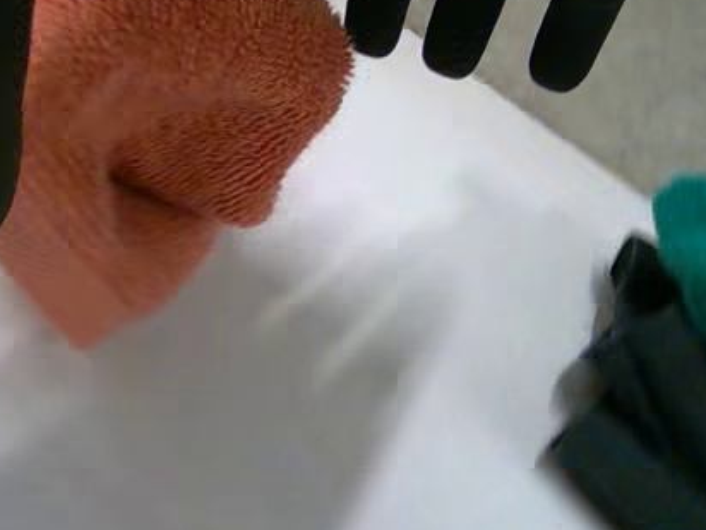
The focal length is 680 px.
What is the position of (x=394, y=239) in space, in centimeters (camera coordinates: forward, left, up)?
(29.8, -1.8, 1.1)

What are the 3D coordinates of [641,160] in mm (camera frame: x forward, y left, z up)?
(598, -245, 90)

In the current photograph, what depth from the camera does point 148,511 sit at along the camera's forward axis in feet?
0.486

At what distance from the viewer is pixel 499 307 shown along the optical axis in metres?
0.302

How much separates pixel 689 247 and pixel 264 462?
19.0 cm

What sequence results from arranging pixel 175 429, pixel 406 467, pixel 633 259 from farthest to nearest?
pixel 633 259, pixel 406 467, pixel 175 429

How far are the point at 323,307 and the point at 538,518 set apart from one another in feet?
0.304

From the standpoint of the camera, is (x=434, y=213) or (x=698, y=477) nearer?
(x=698, y=477)

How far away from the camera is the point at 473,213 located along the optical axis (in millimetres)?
366

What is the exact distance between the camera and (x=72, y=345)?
0.547ft

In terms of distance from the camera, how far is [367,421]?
0.678 ft

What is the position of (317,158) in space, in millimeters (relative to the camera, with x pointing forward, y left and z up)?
(314, 17, 50)

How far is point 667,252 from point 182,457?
0.213 m

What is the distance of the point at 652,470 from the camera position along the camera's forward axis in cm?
21.5

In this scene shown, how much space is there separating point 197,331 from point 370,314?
0.073 metres

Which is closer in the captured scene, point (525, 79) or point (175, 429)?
point (175, 429)

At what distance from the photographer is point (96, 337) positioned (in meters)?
0.168

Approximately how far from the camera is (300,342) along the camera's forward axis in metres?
0.216

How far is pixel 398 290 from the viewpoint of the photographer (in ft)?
0.882

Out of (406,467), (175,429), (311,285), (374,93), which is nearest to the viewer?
(175,429)

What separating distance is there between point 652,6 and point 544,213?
0.249 meters

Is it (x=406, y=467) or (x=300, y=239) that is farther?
(x=300, y=239)

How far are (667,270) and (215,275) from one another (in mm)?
181
